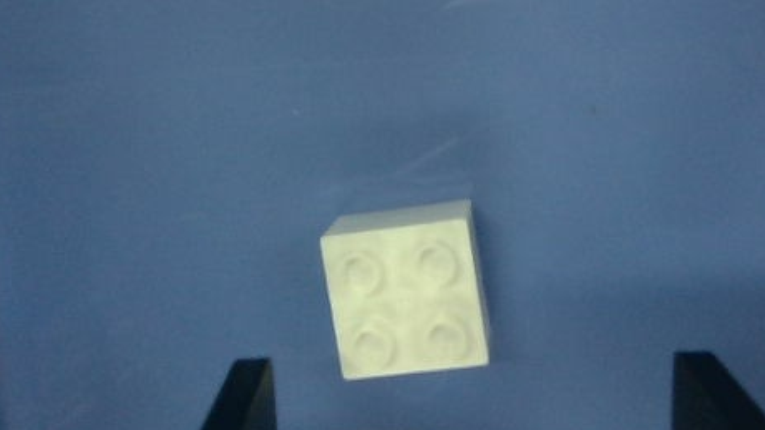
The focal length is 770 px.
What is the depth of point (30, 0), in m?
0.184
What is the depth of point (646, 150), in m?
0.171
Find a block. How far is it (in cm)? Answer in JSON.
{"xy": [400, 266], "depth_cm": 16.0}
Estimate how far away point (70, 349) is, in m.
0.193
